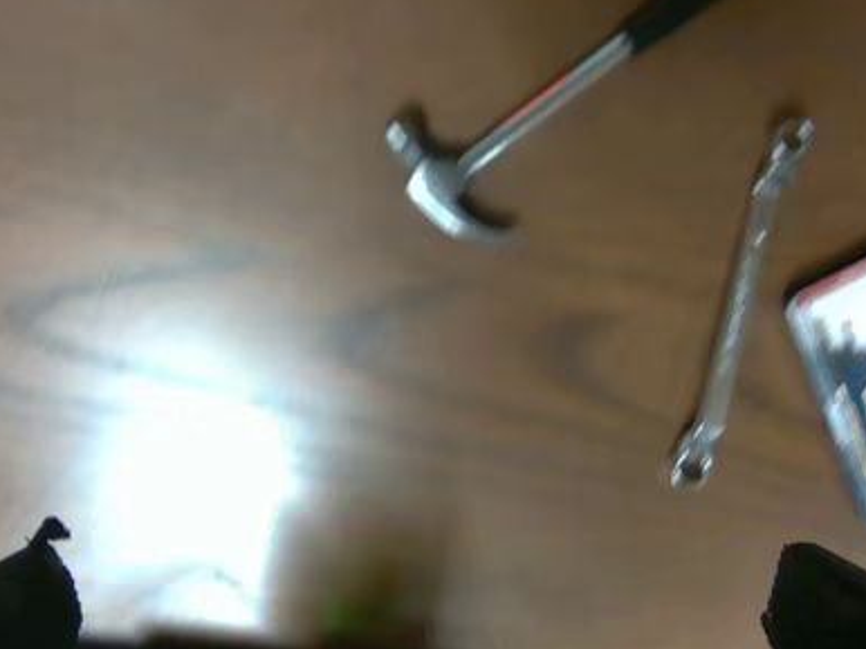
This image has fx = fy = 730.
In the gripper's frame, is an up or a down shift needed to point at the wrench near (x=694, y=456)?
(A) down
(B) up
(A) down
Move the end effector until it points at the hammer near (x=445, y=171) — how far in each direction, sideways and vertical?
right by 0.011 metres, up by 0.008 metres
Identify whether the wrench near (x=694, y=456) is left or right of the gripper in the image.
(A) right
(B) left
(A) right
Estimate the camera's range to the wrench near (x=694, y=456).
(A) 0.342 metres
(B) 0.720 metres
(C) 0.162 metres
(A) 0.342 metres
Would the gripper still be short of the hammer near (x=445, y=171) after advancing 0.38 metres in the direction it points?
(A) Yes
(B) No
(B) No
